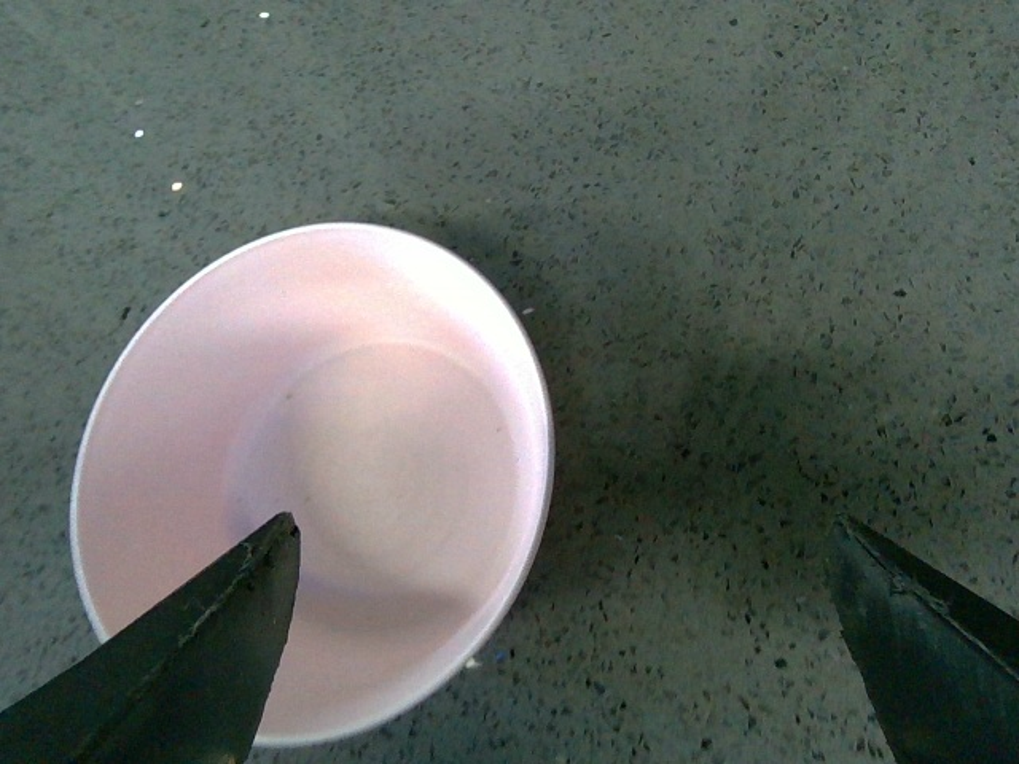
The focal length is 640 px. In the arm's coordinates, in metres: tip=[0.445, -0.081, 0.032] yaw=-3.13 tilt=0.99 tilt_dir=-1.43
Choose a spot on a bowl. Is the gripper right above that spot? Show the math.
Bowl: pixel (341, 378)
Spot straight below the gripper: (591, 595)
Gap right in the image ≈ -0.074 m
Gap up in the image ≈ 0.066 m
Image right, in the arm's axes = (cos(yaw), sin(yaw)) = (cos(-3.13), sin(-3.13)) = (-1.000, -0.012)
Image up, in the arm's axes = (-sin(yaw), cos(yaw)) = (0.012, -1.000)
Move = gap right * image right + gap up * image up = -0.074 * (-1.000, -0.012) + 0.066 * (0.012, -1.000) = (0.075, -0.065) m
New position = tip + move = (0.445, -0.081) + (0.075, -0.065) = (0.520, -0.146) m
Distance to move = sqrt(0.075^2 + (-0.065)^2) = 0.099 m
Lined up (within 0.02 m)? 0.099 >= 0.02, so no
